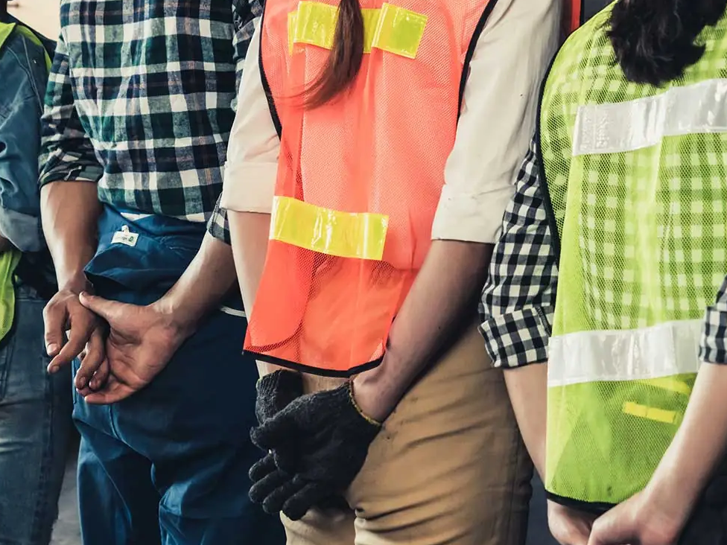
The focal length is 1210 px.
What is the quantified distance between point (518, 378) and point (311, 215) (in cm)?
36

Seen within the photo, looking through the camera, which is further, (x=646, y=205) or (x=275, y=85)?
(x=275, y=85)

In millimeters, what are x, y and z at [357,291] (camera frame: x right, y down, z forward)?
(-9, 25, 1620)

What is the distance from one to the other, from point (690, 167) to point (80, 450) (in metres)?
1.28

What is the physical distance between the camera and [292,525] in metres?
1.77

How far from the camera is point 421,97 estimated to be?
5.10 feet

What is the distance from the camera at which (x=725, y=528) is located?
4.20 feet

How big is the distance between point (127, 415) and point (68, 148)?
0.53 meters

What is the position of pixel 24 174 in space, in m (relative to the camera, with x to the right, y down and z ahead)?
(-0.63, -0.18, 2.20)

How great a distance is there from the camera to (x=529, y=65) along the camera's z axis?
59.1 inches

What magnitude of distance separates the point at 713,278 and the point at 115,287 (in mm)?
1018

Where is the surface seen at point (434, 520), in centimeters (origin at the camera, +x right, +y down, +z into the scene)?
(9, 33, 160)

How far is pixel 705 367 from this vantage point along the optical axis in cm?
125

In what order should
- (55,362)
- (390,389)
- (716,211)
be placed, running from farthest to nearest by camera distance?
(55,362), (390,389), (716,211)

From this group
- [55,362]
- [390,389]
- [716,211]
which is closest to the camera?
[716,211]

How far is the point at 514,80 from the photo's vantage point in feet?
4.90

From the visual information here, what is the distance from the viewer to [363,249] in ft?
5.21

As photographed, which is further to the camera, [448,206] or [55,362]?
[55,362]

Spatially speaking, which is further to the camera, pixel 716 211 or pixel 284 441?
pixel 284 441

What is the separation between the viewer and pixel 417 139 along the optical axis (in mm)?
1564

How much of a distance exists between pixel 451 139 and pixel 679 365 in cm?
42

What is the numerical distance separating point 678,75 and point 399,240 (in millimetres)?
425

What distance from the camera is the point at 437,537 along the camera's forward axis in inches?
62.9
